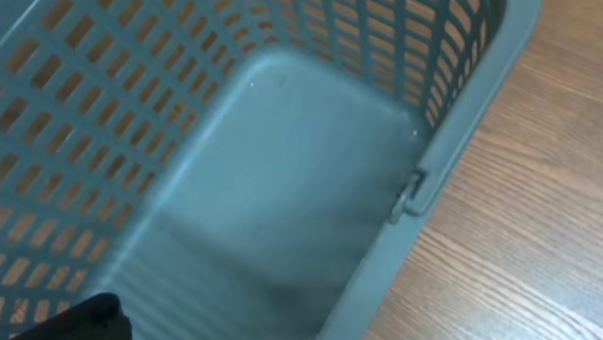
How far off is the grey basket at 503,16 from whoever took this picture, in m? 0.197 m
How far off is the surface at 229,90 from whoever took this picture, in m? 0.501 m
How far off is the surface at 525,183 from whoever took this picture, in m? 0.476 m
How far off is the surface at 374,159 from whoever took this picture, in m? 0.461 m
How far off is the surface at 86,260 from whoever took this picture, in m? 0.468 m
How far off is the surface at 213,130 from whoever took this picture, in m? 0.503 m
